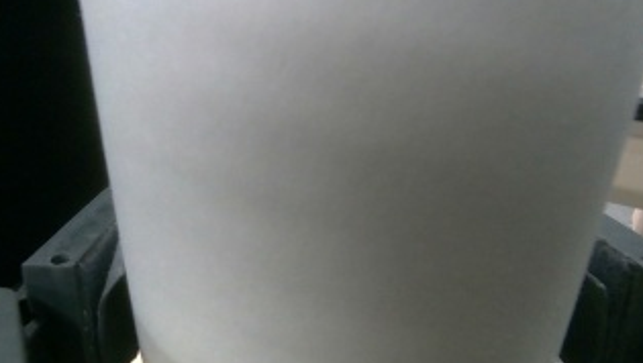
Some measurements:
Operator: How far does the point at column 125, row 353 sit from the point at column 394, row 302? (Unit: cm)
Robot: 4.9cm
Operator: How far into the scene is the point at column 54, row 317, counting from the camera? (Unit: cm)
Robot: 6.6cm
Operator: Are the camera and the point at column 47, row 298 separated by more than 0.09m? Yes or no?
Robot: No
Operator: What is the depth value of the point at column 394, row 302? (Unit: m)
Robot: 0.050m
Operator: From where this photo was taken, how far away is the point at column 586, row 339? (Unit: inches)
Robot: 3.1in
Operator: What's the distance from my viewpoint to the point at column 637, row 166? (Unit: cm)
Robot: 138.9cm
